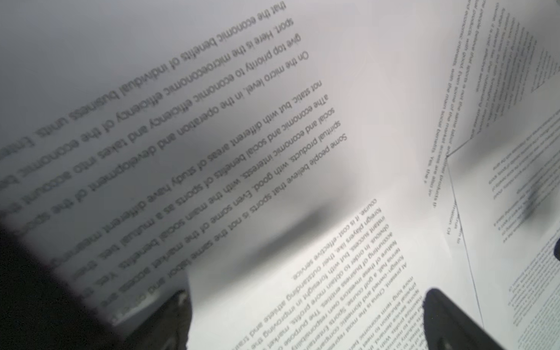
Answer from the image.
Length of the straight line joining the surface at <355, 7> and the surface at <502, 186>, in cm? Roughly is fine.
16 centimeters
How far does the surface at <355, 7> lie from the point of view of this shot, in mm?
109 millimeters
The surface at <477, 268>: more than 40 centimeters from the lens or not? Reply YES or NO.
NO
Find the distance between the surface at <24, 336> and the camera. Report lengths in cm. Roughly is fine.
9 centimeters
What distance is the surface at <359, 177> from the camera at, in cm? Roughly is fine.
12 centimeters
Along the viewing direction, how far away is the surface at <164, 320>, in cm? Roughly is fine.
8 centimeters
